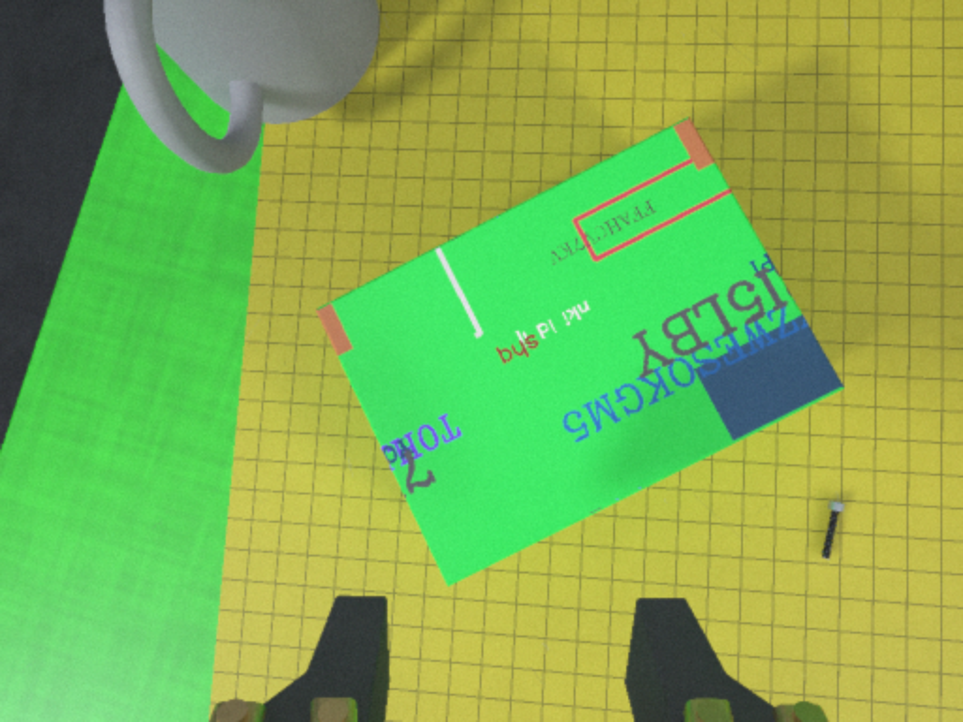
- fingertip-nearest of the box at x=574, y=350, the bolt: the box
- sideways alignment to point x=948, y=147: 15.0 cm right
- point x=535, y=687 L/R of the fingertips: right
